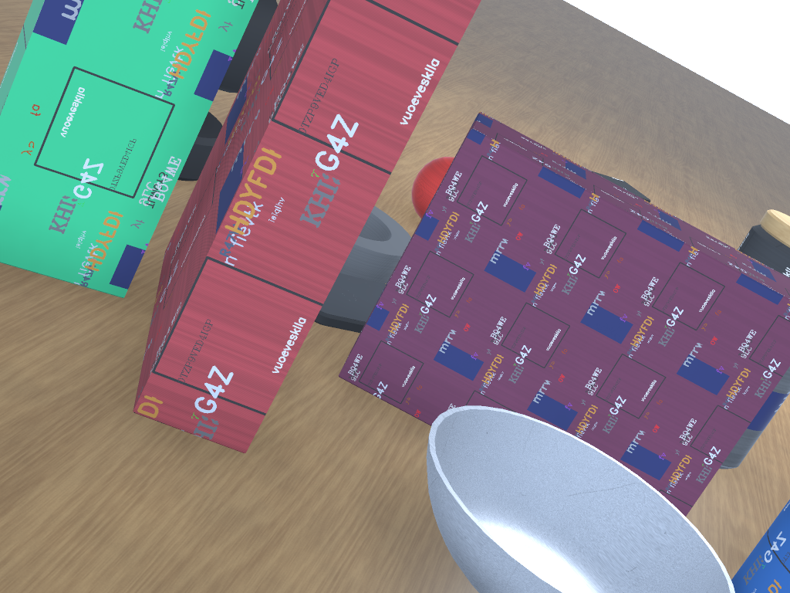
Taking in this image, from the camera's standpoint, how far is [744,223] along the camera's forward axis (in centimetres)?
192.5

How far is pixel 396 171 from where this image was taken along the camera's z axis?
1.15m

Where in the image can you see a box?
(576, 315)

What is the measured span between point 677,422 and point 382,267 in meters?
0.26

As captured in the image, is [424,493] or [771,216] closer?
[424,493]

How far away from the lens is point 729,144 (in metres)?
2.97

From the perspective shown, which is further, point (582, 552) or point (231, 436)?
point (582, 552)

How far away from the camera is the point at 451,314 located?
2.138 ft

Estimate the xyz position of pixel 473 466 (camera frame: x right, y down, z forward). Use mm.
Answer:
(40, 87, 599)

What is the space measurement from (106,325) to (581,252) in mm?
252

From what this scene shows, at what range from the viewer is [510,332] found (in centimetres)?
65.0

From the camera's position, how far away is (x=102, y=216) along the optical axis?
0.60 m

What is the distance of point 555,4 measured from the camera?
4578 millimetres

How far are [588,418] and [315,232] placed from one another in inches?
9.02

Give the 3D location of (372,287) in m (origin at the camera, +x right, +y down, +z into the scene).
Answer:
(-0.016, -0.006, 0.803)

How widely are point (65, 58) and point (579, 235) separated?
0.908ft

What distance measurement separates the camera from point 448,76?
5.927 ft

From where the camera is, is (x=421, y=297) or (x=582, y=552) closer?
(x=582, y=552)
